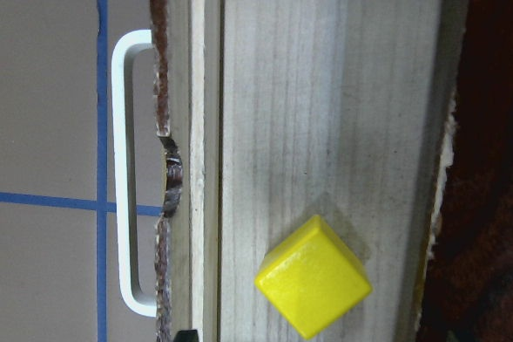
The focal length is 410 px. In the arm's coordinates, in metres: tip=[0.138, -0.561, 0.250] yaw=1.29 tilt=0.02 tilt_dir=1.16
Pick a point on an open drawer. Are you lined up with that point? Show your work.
Open drawer: at (262, 105)
Spot straight below the gripper: (307, 254)
Gap right in the image ~ -0.025 m
Gap up in the image ~ 0.081 m
Image right, in the arm's axes = (cos(yaw), sin(yaw)) = (cos(1.29), sin(1.29)) = (0.277, 0.961)
Image up, in the arm's axes = (-sin(yaw), cos(yaw)) = (-0.961, 0.277)
Move = gap right * image right + gap up * image up = -0.025 * (0.277, 0.961) + 0.081 * (-0.961, 0.277) = (-0.085, -0.002) m
Target = tip + move = (0.138, -0.561) + (-0.085, -0.002) = (0.053, -0.563) m
Length of the move = sqrt((-0.085)**2 + (-0.002)**2) = 0.085 m
Lined up (within 0.02 m)? 0.085 >= 0.02, so no
